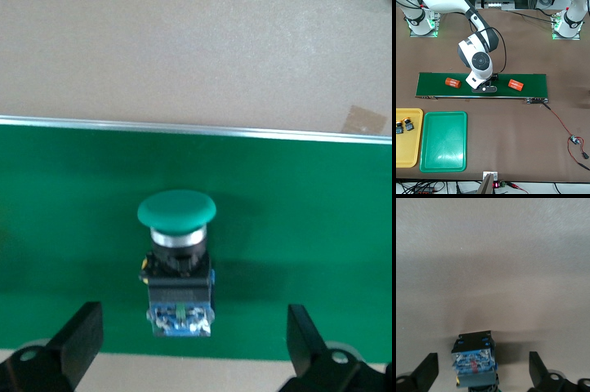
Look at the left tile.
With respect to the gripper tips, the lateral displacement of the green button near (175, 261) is 0.011 m to the left.
